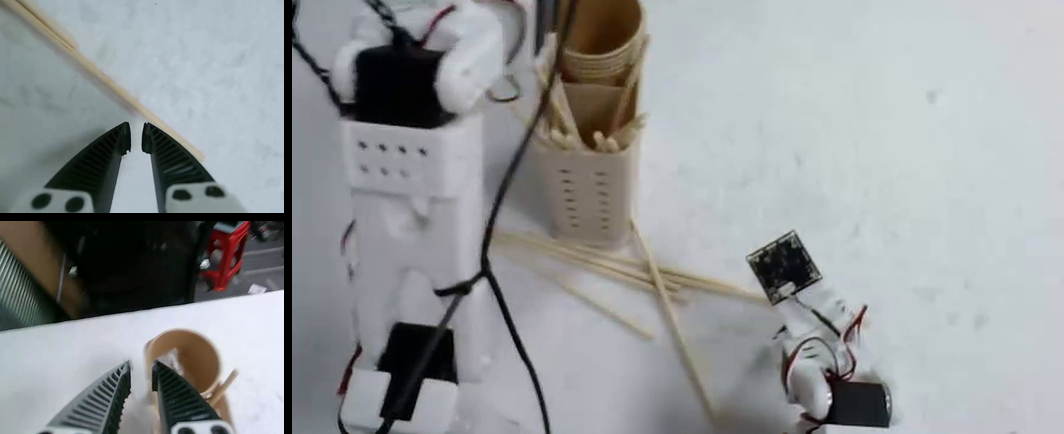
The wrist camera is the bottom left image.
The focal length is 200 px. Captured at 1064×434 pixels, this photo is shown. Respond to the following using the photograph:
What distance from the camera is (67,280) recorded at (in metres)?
1.415

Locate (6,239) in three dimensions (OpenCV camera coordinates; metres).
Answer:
(-0.598, -0.388, 0.877)

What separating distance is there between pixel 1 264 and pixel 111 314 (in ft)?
1.785

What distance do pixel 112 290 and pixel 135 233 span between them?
0.845 ft

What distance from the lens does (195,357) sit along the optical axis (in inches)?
10.09

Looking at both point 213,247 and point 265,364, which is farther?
point 213,247

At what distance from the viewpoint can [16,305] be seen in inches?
39.40

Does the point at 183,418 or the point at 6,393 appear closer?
the point at 183,418

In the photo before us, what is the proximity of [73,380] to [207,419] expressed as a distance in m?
0.361

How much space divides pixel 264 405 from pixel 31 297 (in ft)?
3.771

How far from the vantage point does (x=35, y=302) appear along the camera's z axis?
1130 mm

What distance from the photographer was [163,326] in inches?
18.02

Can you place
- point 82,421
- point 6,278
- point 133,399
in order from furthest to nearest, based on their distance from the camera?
1. point 6,278
2. point 133,399
3. point 82,421

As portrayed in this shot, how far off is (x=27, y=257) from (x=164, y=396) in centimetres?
115.8

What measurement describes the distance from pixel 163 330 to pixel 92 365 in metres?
0.171

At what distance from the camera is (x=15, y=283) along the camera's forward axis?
0.989 m

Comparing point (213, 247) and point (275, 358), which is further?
point (213, 247)

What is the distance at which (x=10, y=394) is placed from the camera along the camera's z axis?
1.278 feet

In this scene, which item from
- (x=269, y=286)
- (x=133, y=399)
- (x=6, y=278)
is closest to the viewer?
(x=133, y=399)

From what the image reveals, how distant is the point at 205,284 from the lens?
1.629 meters

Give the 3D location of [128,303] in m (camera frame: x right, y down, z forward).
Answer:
(-0.058, -0.104, 0.860)

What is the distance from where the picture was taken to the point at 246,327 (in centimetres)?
44.1

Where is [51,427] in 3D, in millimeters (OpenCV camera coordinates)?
(-34, 37, 76)
